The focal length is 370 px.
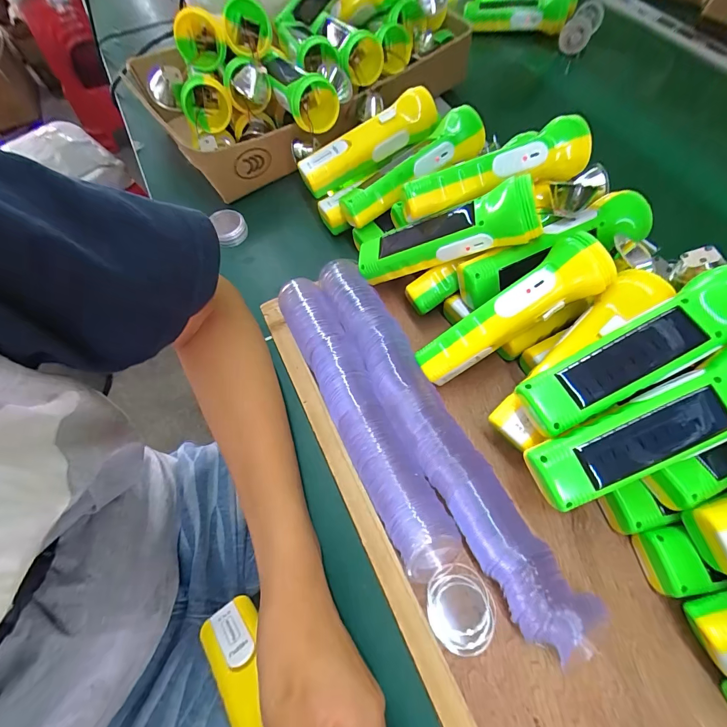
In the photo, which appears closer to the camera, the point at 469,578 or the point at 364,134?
the point at 469,578

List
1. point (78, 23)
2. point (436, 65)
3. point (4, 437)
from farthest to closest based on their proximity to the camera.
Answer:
1. point (78, 23)
2. point (436, 65)
3. point (4, 437)

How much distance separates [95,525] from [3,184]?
314 mm

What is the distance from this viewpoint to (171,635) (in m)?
0.375

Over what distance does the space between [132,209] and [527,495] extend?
342 millimetres

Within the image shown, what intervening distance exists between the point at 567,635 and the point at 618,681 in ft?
0.200

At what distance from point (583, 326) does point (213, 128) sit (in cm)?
44.6

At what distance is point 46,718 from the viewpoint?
301mm

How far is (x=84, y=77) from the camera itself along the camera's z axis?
1.504 meters

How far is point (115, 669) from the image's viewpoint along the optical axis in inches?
12.98

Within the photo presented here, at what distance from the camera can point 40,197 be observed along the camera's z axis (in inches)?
6.89

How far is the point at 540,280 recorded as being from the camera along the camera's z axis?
28.7 centimetres

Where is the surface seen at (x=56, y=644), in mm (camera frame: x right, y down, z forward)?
(-240, 220, 287)

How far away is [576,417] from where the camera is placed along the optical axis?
0.803 feet

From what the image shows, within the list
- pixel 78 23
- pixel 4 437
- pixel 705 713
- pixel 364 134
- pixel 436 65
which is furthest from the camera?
pixel 78 23

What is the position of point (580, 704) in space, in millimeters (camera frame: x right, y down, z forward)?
(144, 226, 244)

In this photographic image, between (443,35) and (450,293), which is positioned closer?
(450,293)

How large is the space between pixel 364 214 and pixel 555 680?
41.5cm

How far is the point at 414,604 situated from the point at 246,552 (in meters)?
0.256

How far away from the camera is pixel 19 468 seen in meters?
0.199

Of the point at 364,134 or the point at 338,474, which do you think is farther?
the point at 364,134

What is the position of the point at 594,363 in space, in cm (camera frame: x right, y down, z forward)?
(15.6, 0.0, 24.8)

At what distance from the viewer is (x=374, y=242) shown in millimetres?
363
